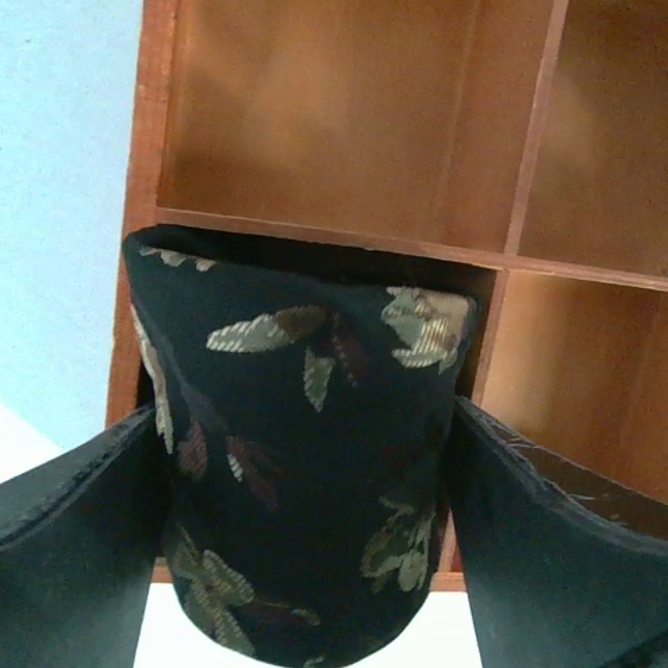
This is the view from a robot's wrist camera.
**Question:** Current distance from fingertips to the fabric located at (304, 365)? Measure in cm. Format: JSON
**Answer:** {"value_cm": 5.6}

